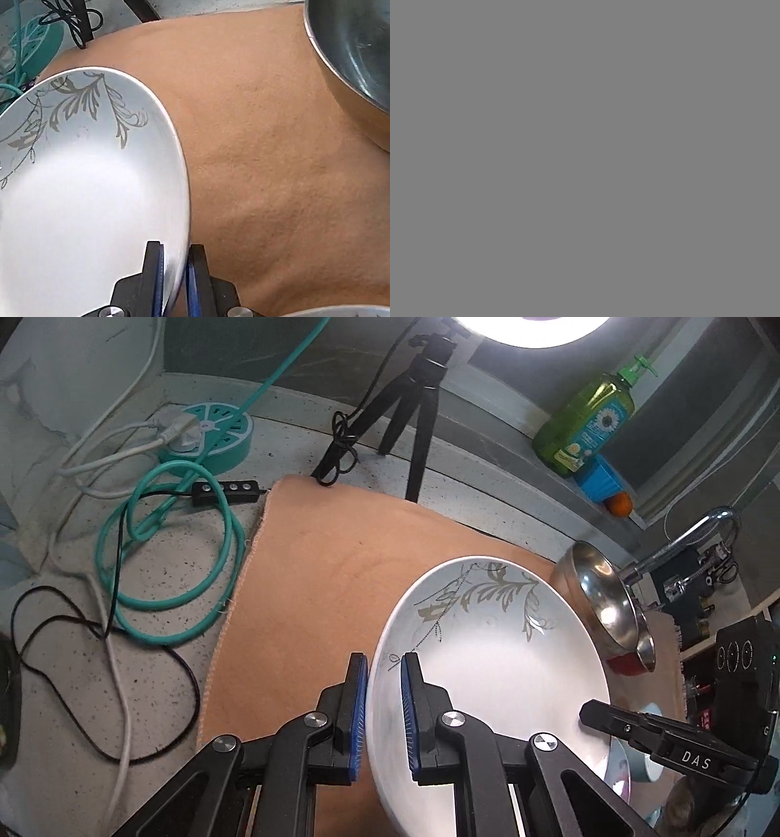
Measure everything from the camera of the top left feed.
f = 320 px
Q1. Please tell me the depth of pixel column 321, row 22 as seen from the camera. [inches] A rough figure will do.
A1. 6 in

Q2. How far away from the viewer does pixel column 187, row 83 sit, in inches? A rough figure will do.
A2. 10 in

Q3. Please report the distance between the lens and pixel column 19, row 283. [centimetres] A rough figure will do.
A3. 16 cm

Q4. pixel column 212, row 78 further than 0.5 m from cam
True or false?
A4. false

